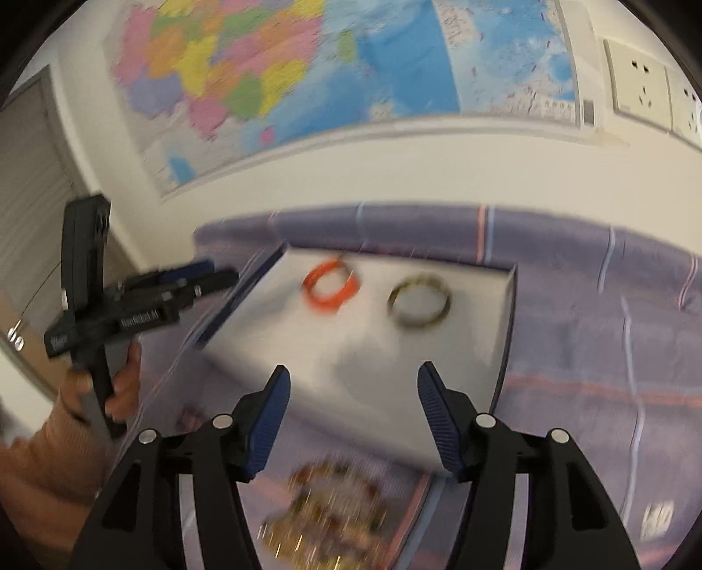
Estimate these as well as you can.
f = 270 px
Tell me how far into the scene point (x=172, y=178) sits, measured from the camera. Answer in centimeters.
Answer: ~51.0 cm
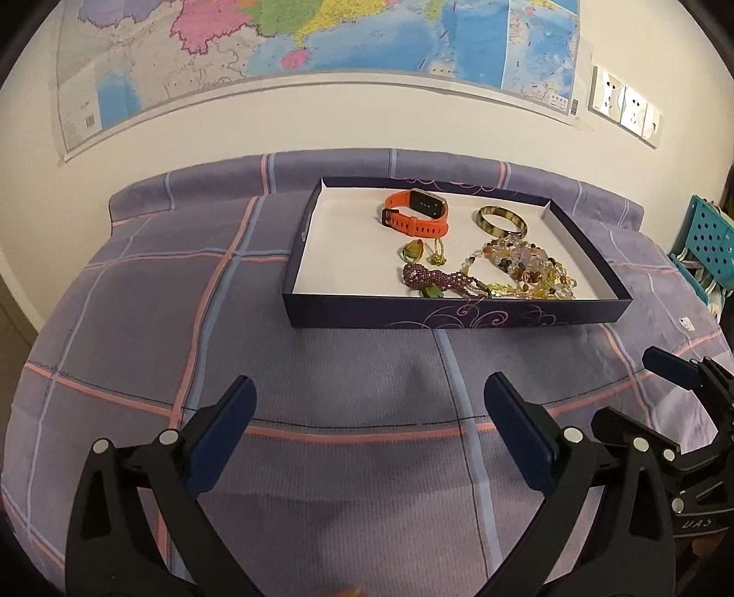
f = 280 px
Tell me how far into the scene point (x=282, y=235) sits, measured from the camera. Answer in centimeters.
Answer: ~26.4 cm
